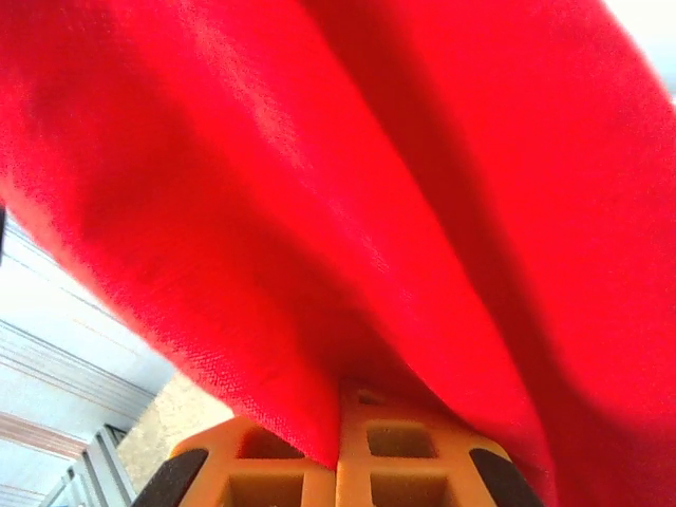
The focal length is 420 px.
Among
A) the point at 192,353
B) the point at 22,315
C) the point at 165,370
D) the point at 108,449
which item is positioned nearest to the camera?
the point at 192,353

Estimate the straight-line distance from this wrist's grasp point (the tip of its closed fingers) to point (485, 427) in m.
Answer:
0.04

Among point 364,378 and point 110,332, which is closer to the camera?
point 364,378

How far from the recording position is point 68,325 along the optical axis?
0.60 metres

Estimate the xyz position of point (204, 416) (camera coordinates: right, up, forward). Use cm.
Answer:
(-17.7, -22.3, 55.8)

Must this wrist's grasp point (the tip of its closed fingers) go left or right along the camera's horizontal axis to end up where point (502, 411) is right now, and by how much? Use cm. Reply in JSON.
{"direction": "right", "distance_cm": 2.6}

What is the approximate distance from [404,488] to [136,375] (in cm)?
72.3

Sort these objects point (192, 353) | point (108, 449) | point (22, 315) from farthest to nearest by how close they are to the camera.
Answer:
1. point (108, 449)
2. point (22, 315)
3. point (192, 353)

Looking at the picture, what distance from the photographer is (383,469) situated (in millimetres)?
59

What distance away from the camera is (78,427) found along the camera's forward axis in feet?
2.09

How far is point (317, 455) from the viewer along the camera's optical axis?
0.06 meters

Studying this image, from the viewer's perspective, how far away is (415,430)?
0.234 ft

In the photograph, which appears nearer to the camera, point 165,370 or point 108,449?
point 108,449

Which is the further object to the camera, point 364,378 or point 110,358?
point 110,358

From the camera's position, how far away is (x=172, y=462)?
6.1 cm

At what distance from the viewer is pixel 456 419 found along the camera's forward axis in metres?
0.07

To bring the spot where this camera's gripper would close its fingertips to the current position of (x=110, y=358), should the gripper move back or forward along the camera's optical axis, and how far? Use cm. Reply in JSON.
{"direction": "forward", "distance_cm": 55.0}

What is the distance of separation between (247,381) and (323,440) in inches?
0.59

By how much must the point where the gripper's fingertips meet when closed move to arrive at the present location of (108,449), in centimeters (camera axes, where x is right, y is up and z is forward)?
(-34.2, -26.4, 52.5)

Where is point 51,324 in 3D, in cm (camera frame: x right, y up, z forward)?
(-40.1, -10.4, 58.1)

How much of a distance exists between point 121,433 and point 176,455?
71.6 centimetres

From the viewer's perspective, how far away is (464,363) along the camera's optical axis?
0.07 meters

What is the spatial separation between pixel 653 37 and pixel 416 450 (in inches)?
25.41

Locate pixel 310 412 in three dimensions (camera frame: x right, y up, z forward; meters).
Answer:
(-0.004, -0.026, 0.067)

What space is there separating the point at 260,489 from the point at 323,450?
0.035 ft

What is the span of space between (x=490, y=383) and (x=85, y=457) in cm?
76.2

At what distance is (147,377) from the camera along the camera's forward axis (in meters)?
0.69
